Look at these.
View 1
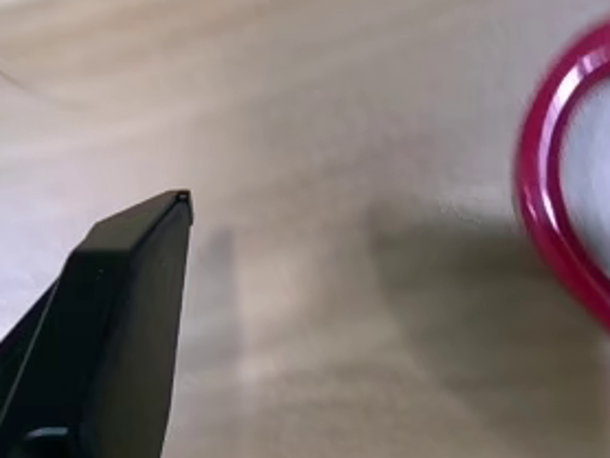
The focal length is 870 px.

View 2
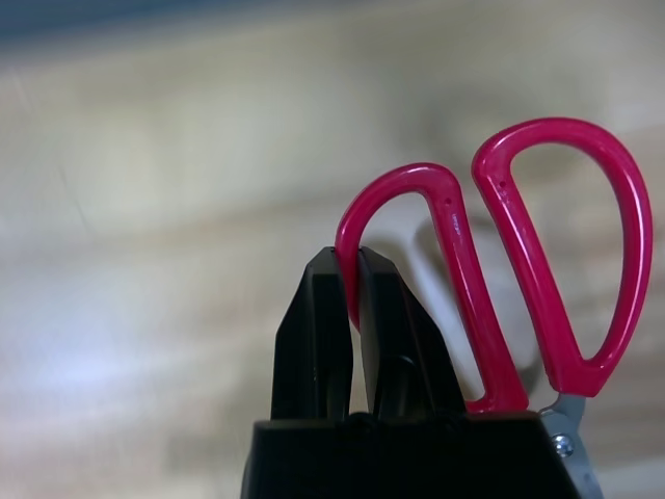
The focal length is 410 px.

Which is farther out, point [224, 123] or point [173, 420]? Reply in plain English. For point [224, 123] versus point [173, 420], the deeper object is point [224, 123].
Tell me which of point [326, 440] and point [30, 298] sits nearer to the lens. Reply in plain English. Between point [326, 440] and point [30, 298], the one that comes first in depth is point [326, 440].
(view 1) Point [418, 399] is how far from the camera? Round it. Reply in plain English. The z-distance from the camera to point [418, 399] is 6 inches.
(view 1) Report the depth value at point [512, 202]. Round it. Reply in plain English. Point [512, 202] appears at a camera distance of 6 inches.
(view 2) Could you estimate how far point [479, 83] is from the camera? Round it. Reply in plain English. Point [479, 83] is at a depth of 8 inches.
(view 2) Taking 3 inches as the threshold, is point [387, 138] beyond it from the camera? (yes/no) yes
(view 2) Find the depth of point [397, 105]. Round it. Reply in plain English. Point [397, 105] sits 7 inches from the camera.
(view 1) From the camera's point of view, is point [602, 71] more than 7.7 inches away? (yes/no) no
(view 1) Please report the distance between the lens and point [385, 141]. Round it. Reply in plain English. From the lens, point [385, 141] is about 6 inches away.
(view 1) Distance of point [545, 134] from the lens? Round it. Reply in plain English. The camera's distance to point [545, 134] comes out to 5 inches.
